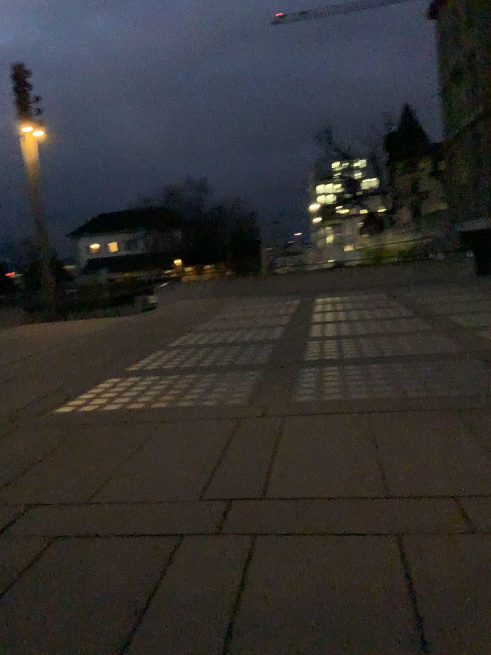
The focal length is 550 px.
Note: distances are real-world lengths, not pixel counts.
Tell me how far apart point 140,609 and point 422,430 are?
264 centimetres

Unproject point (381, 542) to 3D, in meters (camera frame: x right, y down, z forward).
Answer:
(0.68, 1.10, 2.70)

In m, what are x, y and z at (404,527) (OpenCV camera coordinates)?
(0.83, 1.07, 2.83)

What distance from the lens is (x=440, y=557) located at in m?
2.53

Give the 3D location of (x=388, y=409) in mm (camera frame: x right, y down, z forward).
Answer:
(1275, 786, 4820)

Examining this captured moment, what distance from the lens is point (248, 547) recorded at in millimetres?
2756

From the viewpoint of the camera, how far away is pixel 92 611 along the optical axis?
235 cm

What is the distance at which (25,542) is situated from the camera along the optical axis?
118 inches

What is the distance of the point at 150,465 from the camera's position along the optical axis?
13.1 ft

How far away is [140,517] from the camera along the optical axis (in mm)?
3186

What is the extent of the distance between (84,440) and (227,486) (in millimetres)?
1729

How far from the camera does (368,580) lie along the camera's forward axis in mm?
2410

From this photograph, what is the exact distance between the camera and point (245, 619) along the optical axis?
222cm

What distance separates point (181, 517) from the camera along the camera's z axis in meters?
3.14

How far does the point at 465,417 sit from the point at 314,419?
4.02 feet

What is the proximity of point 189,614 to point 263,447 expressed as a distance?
1.93 meters
